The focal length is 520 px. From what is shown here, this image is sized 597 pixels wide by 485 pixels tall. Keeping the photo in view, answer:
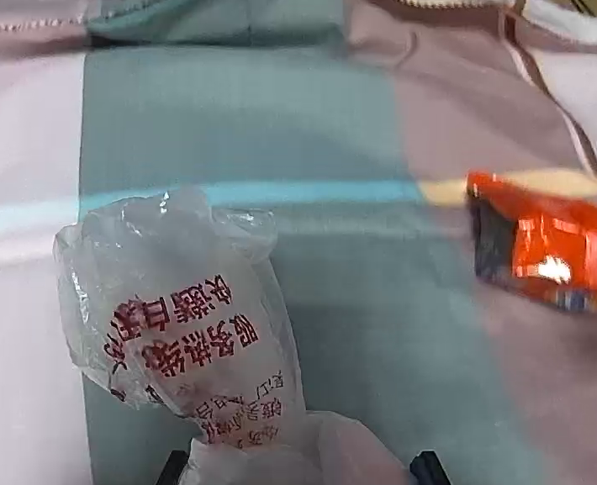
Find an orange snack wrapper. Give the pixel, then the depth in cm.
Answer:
(567, 263), 17.4 cm

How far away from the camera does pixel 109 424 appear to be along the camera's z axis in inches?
5.80

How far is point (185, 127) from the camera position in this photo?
9.35 inches

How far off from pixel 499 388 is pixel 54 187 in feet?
0.658

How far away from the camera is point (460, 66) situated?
12.32 inches

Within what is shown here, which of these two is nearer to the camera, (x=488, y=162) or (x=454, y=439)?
(x=454, y=439)

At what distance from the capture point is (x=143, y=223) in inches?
4.28

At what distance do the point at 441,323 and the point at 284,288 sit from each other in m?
0.065

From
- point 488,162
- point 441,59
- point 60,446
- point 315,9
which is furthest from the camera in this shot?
point 441,59

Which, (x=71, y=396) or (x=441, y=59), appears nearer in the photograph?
(x=71, y=396)

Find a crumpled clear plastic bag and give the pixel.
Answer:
(179,330)

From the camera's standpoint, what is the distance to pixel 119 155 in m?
0.220

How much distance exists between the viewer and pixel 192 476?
0.302 ft

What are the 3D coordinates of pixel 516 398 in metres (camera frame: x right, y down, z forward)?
(0.087, 0.059, 0.186)

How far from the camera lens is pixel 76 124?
0.228 m

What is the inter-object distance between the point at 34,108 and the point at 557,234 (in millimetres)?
242

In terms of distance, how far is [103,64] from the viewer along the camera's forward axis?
0.828ft

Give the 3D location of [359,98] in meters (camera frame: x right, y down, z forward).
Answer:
(0.032, -0.078, 0.271)

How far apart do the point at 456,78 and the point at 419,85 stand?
0.035 m
